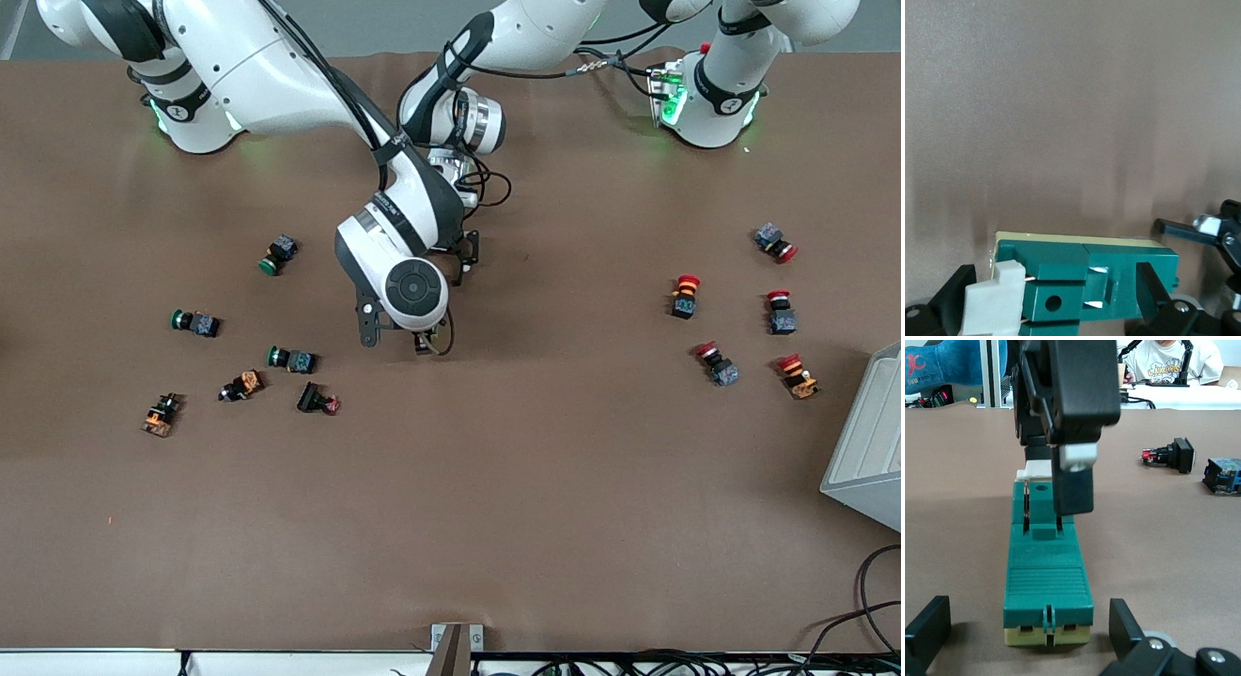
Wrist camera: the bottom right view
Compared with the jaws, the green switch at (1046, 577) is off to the right.
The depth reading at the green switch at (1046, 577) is 14 cm.
